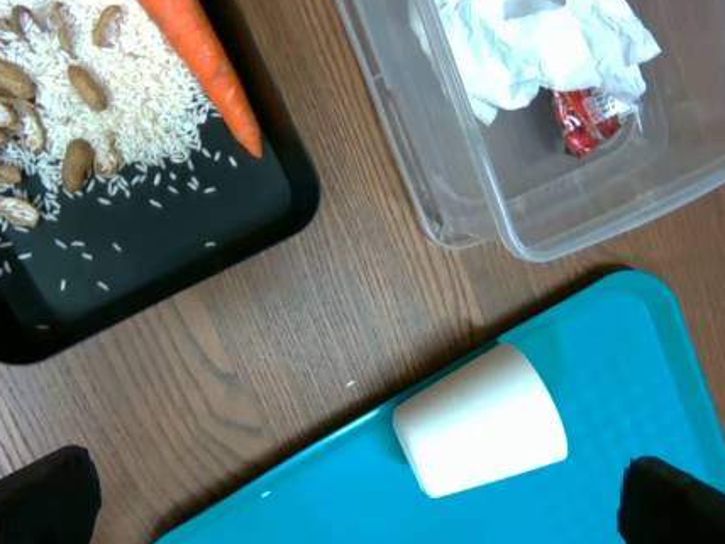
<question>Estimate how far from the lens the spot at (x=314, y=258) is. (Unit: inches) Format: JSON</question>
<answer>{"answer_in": 13.4}</answer>
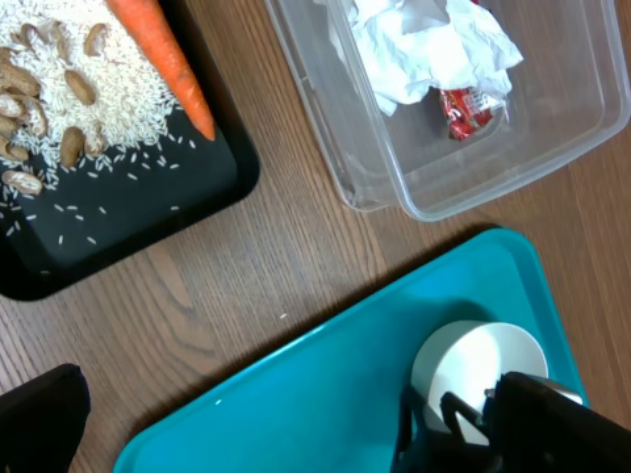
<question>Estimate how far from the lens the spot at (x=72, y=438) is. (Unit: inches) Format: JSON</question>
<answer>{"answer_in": 3.4}</answer>
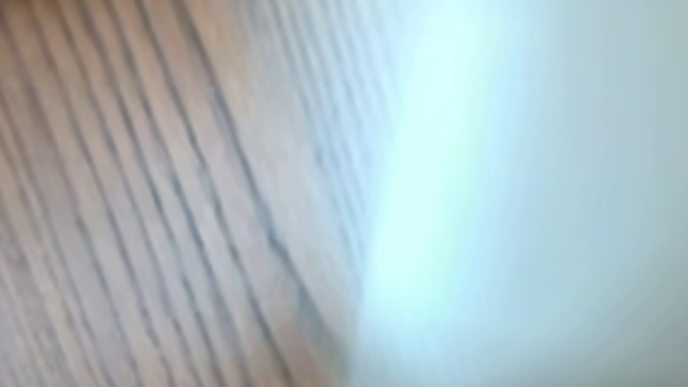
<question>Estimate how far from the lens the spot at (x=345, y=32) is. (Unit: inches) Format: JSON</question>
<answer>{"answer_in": 5.8}</answer>
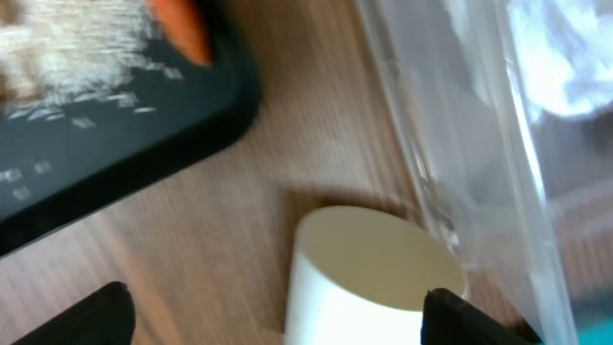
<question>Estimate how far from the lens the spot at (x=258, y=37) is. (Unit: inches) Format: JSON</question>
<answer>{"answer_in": 7.8}</answer>
